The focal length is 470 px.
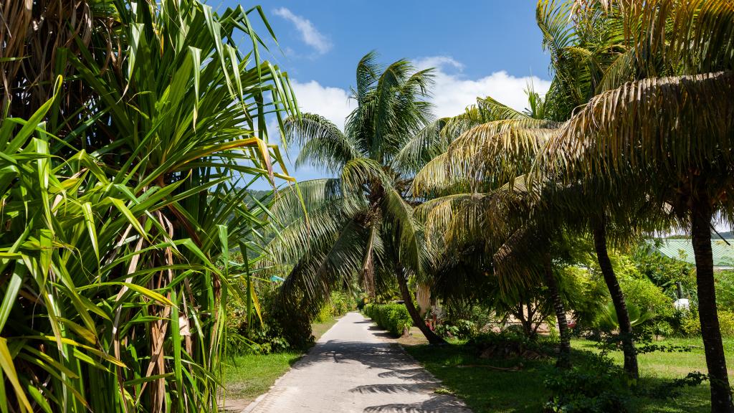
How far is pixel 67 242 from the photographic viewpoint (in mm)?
1983

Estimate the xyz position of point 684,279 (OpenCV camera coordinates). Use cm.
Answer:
(1406, 322, 2095)

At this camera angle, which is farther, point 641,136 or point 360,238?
point 360,238

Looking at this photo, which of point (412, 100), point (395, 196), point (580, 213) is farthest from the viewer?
point (412, 100)

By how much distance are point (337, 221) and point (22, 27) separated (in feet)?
43.2

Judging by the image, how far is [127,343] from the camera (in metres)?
2.48

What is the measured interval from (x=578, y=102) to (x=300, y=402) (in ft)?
24.5

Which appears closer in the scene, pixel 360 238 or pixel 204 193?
pixel 204 193

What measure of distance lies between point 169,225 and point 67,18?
1242 mm

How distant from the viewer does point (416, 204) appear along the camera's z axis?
53.9ft

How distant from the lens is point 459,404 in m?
7.94

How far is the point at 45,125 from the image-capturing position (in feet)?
6.86

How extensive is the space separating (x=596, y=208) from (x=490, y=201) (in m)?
1.71

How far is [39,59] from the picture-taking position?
2436 millimetres

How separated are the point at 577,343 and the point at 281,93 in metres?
18.9

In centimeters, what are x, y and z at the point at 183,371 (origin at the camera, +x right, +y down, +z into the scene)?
(-96, 87, 248)

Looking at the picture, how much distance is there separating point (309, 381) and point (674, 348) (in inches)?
274

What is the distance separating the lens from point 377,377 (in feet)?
35.7

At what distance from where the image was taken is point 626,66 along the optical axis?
626cm

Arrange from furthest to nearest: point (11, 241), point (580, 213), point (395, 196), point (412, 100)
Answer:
point (412, 100) > point (395, 196) > point (580, 213) > point (11, 241)

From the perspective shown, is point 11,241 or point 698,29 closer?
point 11,241

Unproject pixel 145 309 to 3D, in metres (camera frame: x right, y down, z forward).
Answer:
(-1.12, 0.52, 2.39)

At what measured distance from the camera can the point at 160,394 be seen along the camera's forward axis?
2.48 m
